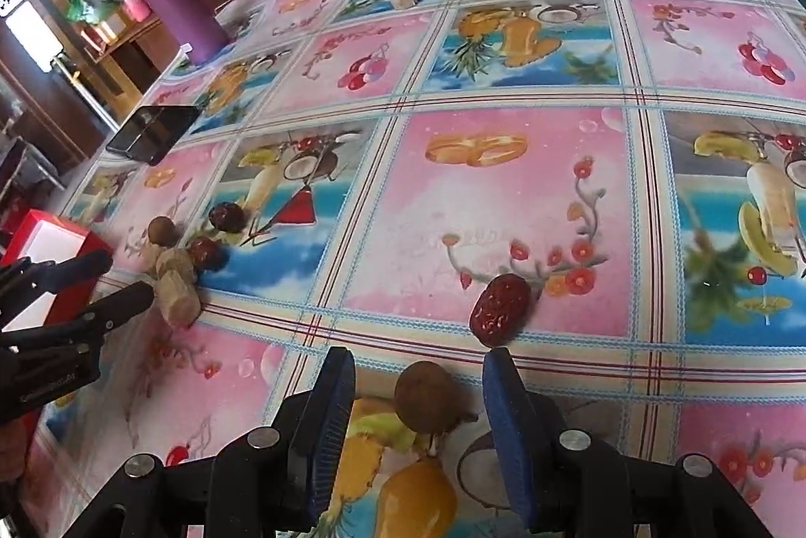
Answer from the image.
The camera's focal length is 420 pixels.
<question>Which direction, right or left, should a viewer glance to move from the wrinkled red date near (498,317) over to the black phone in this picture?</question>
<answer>Left</answer>
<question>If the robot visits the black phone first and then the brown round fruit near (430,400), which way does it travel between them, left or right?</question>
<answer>Right</answer>
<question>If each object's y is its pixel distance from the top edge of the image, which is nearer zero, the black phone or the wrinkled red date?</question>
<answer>The black phone</answer>
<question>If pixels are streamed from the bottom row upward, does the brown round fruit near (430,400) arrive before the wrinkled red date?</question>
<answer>Yes</answer>
